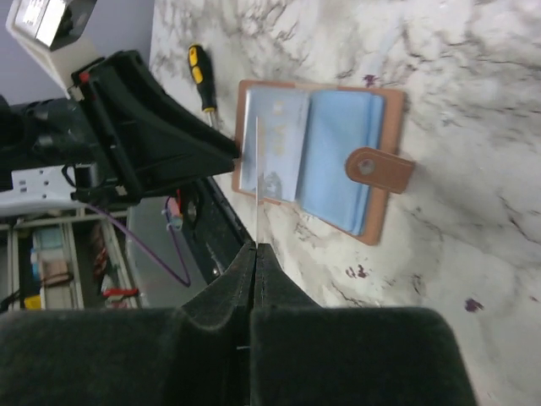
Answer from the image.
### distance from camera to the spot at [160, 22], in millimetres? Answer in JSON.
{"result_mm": 558}

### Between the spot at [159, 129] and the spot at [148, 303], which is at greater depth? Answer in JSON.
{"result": "spot at [148, 303]"}

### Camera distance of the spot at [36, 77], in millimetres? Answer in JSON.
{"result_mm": 604}

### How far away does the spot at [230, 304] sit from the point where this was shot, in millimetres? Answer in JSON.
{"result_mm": 81}

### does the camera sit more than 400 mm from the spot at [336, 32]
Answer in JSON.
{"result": false}

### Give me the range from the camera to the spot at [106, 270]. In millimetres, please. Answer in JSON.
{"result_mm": 2581}

